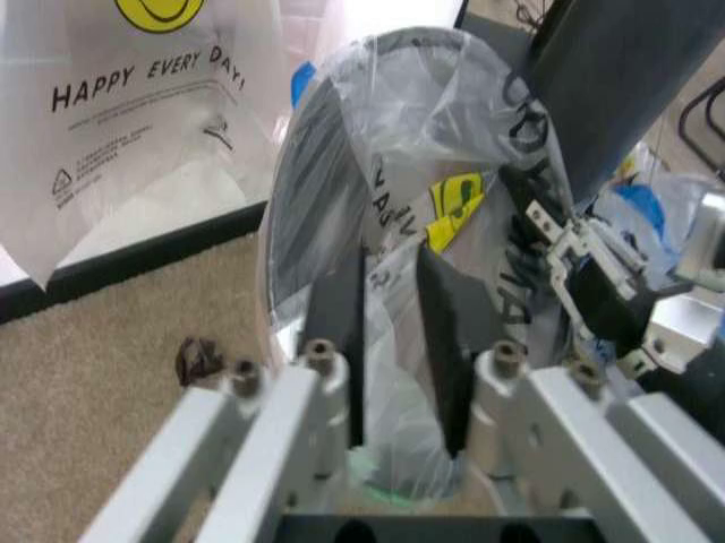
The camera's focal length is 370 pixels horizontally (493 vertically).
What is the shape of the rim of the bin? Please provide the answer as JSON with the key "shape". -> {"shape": "round"}
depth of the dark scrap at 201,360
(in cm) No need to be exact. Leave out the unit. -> 54
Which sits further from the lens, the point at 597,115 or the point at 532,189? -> point at 597,115
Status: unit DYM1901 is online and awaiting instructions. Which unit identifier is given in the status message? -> The unit identifier given is DYM1901.
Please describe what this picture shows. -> The picture shows a robot gripper positioned over a round bin lined with a translucent printed plastic bag, with another robotic gripper at the right and a small dark scrap on the carpet.
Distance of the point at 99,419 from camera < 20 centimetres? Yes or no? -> No
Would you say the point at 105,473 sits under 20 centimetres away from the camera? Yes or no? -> No
